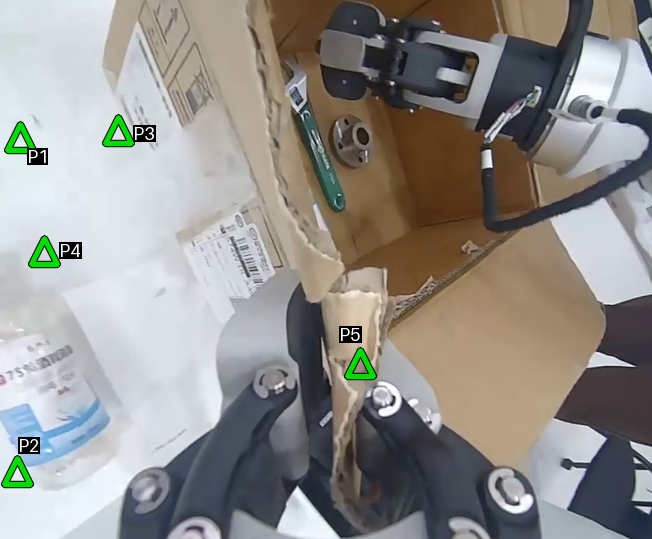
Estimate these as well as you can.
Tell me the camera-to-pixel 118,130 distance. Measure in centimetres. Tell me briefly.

32.7 centimeters, roughly.

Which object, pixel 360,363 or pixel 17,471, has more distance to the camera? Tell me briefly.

The farther one is pixel 17,471.

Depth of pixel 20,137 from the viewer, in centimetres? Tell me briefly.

Depth: 29.2 centimeters.

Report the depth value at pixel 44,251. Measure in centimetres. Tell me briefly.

About 29.8 centimeters from the camera.

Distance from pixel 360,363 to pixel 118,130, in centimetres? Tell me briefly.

I get 33.6 centimeters.

